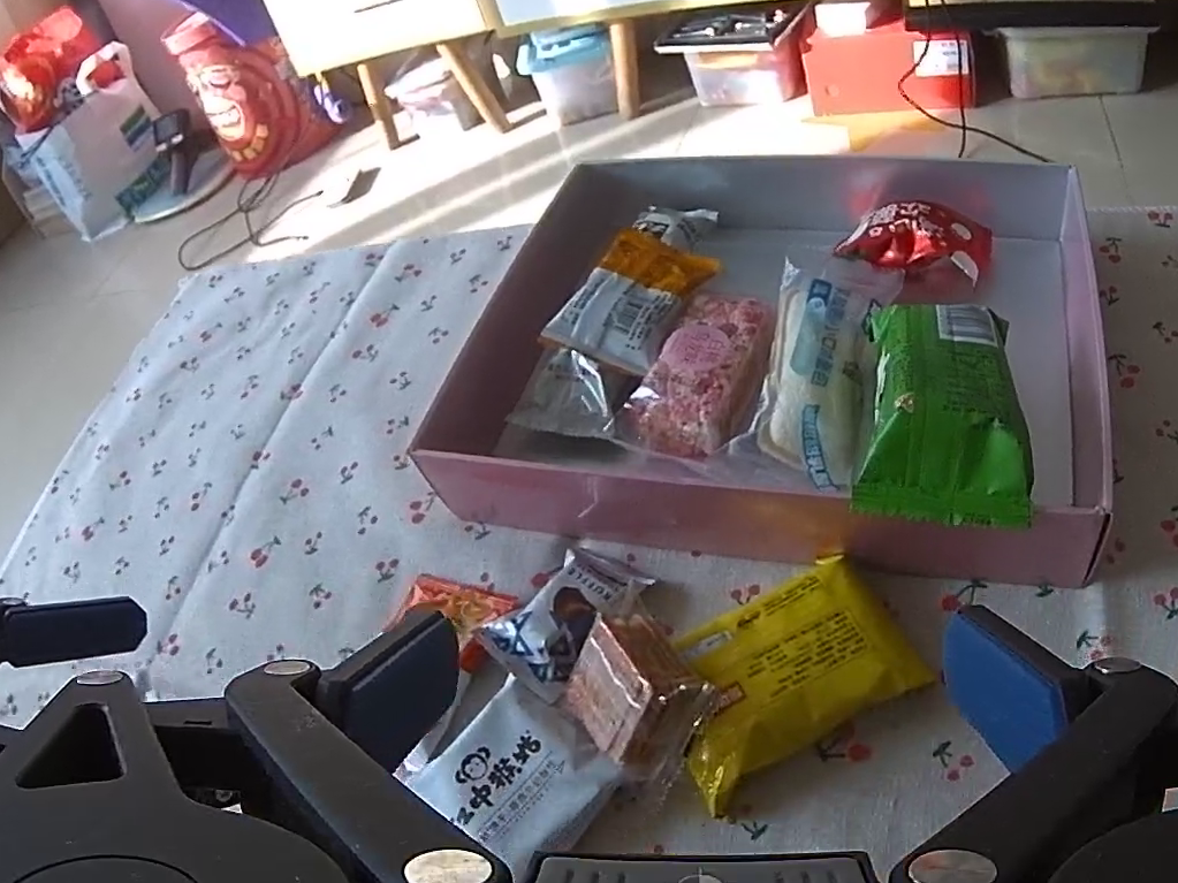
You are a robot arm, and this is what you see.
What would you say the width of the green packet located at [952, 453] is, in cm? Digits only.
4.7
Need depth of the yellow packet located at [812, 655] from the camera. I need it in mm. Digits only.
255
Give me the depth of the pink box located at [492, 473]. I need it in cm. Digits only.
30.7
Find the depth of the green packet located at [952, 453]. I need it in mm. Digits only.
253
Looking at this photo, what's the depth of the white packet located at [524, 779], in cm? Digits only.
25.0
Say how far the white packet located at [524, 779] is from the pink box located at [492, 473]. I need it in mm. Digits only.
111
